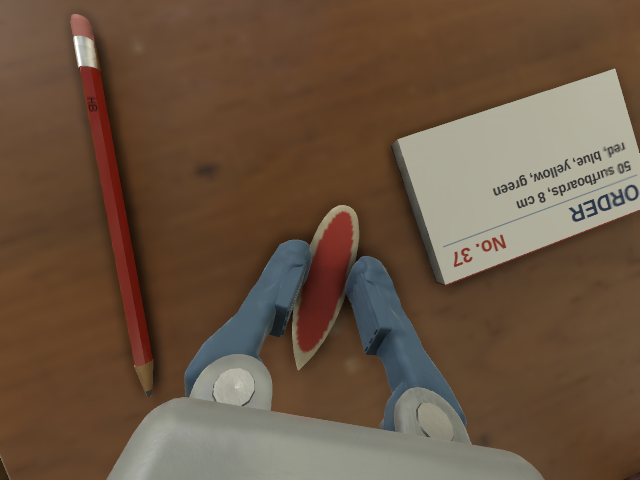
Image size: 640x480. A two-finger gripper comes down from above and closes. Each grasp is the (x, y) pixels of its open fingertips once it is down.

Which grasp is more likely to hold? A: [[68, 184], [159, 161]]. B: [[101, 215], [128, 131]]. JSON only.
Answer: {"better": "A", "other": "slips"}

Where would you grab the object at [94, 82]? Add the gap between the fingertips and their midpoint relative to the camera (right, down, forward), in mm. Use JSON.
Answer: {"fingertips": [[85, 216], [153, 206]], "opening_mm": 30, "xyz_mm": [-94, -13, 117]}

